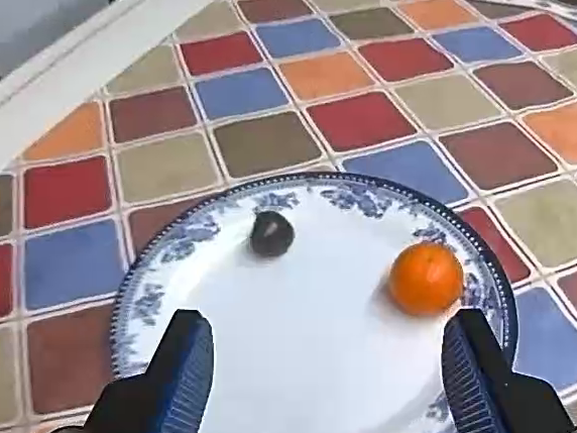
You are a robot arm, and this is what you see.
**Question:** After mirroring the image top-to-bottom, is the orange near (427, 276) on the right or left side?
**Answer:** right

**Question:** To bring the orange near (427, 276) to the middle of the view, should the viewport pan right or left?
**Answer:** right

